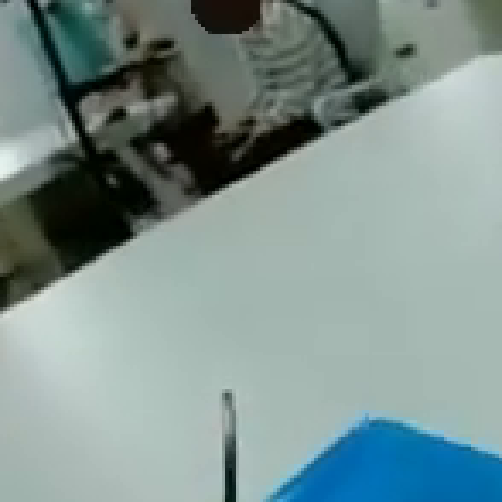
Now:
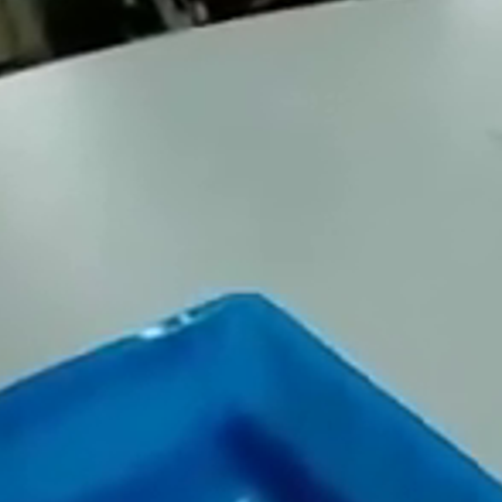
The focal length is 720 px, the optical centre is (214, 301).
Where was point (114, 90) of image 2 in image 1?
[149, 276]
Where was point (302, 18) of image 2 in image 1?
[293, 163]
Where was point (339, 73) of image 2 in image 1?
[351, 205]
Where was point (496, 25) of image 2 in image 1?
[469, 115]
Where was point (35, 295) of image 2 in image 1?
[162, 475]
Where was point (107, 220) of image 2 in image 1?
[199, 395]
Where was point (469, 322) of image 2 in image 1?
out of view
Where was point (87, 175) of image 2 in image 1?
[163, 360]
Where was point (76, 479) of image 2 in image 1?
out of view
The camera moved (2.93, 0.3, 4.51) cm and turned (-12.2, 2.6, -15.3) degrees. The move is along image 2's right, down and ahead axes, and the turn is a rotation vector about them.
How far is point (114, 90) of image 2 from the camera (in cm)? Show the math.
Match in image 1: (149, 276)
Lens distortion: too large to triangulate
Estimated depth ~ 62.3 cm
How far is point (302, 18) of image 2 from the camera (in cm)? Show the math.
Match in image 1: (293, 163)
Lens distortion: too large to triangulate
Estimated depth ~ 80.4 cm
